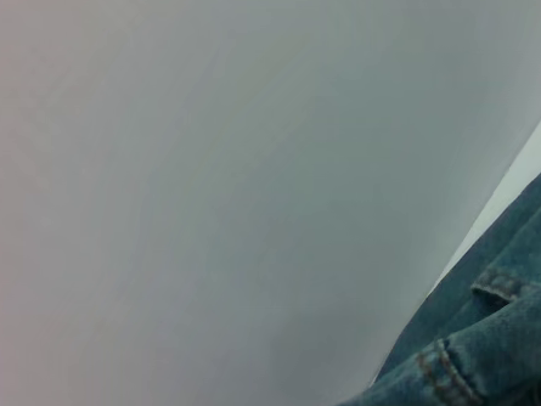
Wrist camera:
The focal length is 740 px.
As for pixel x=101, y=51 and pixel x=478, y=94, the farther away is pixel x=478, y=94.
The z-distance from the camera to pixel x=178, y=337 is 0.282m.
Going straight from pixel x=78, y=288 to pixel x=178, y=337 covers 0.044m.
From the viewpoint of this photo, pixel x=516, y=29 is 0.350m away.
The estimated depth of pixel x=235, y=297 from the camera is 0.292m.
